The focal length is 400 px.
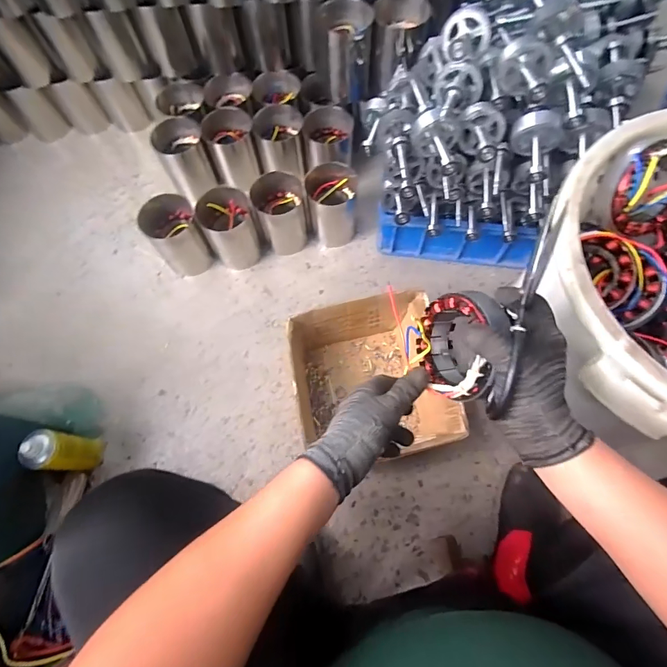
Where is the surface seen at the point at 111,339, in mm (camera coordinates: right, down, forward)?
(-515, 14, 920)

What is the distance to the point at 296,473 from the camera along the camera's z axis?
1.195 feet

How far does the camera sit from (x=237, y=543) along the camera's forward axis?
32.1 cm

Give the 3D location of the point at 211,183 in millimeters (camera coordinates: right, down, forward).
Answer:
(-318, -393, 1037)

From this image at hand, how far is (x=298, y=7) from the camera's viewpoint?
897mm

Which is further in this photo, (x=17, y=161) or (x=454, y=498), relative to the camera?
(x=17, y=161)

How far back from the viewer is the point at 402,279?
959mm

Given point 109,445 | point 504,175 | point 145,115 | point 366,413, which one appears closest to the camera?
point 366,413

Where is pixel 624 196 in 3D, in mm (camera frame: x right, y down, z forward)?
(356, -168, 485)

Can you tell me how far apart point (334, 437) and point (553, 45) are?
67.1cm

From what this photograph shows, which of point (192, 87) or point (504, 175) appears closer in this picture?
point (504, 175)

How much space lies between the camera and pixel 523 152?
68.3 centimetres

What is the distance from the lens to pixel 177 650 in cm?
27.2

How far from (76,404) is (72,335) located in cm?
18.1

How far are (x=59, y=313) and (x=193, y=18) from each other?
2.478 ft

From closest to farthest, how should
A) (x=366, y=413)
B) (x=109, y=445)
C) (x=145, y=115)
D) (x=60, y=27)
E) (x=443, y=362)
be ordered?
(x=366, y=413) < (x=443, y=362) < (x=109, y=445) < (x=60, y=27) < (x=145, y=115)

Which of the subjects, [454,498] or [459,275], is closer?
[454,498]

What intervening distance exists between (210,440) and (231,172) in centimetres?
67.2

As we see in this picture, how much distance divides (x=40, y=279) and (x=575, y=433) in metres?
1.17

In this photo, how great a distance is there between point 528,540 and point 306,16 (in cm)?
117.1

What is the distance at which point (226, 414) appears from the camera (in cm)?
84.9

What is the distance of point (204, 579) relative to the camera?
0.30m

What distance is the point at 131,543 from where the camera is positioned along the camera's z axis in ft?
1.22
